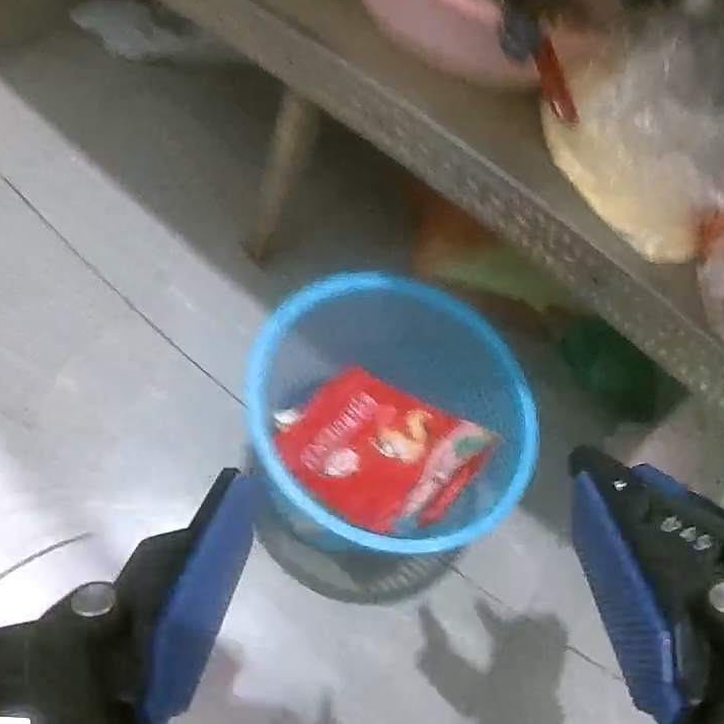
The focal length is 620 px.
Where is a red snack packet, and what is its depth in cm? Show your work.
Position in the image: (380, 459)
Opposite edges: (298, 416), (457, 495)
Span in the image = sqrt((457 - 298)**2 + (495 - 416)**2) = 178 px
Real span ~ 17.4 cm
Distance from the camera = focal length * real span / span in the image = 620 * 17.4 / 178 = 60.6 cm
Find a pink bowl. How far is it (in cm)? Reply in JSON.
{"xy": [448, 24], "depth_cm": 45.5}
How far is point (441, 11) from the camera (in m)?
0.443
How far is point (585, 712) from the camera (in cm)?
63.2
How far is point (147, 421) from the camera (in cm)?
64.7
